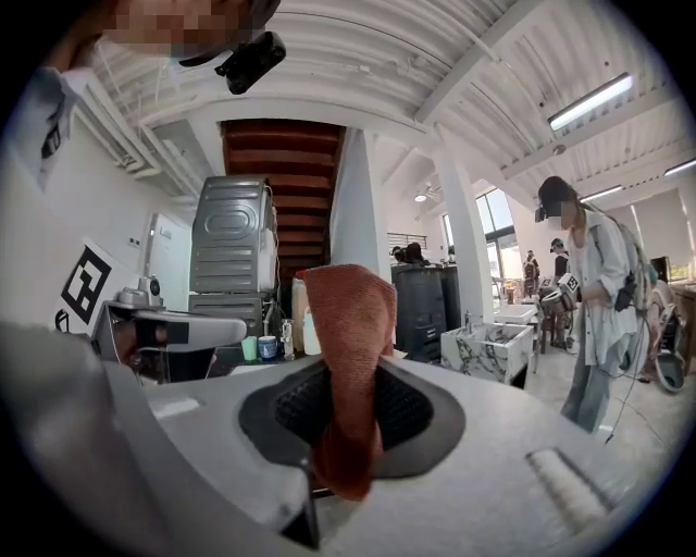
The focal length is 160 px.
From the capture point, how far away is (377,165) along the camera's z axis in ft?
4.29

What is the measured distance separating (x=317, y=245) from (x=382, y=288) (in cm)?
272.1

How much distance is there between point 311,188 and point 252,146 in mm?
849

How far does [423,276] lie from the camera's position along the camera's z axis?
139.8cm

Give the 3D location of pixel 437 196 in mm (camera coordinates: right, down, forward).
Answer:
(1900, -1749, 3225)

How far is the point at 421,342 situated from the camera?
1.30 meters

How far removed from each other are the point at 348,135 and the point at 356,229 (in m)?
1.12

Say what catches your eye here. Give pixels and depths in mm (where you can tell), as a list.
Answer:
- white bottle [311, 332]
- cloth [350, 317]: 93 mm

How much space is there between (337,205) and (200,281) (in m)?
2.06

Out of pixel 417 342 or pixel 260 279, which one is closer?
pixel 260 279

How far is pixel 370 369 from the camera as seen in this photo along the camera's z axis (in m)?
0.09

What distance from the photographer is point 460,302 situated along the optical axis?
1.42 meters

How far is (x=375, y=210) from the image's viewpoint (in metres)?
1.23

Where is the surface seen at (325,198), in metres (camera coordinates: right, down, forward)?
(-0.368, -1.045, 2.116)

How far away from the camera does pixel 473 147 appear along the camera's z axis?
1.69 metres

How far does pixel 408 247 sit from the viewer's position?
150.0cm

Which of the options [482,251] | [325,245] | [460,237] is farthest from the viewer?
[325,245]

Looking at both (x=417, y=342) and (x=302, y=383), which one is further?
(x=417, y=342)
